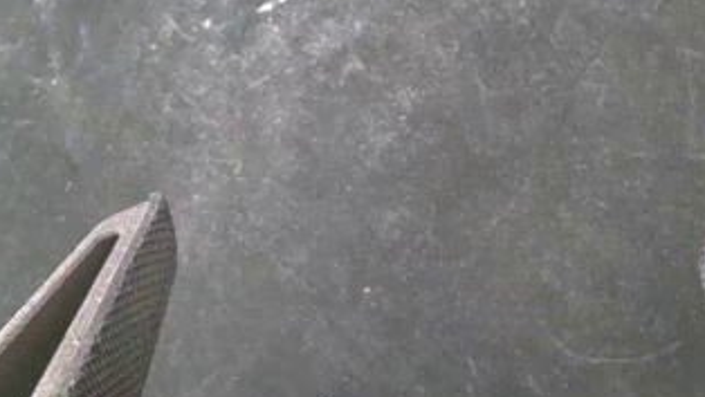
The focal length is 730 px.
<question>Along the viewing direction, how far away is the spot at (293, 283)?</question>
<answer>In this image, the depth of the spot at (293, 283) is roughly 222 mm.</answer>
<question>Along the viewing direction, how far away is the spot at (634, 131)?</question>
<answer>In this image, the depth of the spot at (634, 131) is roughly 192 mm.</answer>
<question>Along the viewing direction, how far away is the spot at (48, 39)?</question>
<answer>In this image, the depth of the spot at (48, 39) is roughly 284 mm.</answer>
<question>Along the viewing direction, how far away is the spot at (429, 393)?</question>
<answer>In this image, the depth of the spot at (429, 393) is roughly 198 mm.</answer>
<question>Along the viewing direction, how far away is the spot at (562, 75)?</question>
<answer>In this image, the depth of the spot at (562, 75) is roughly 203 mm.</answer>
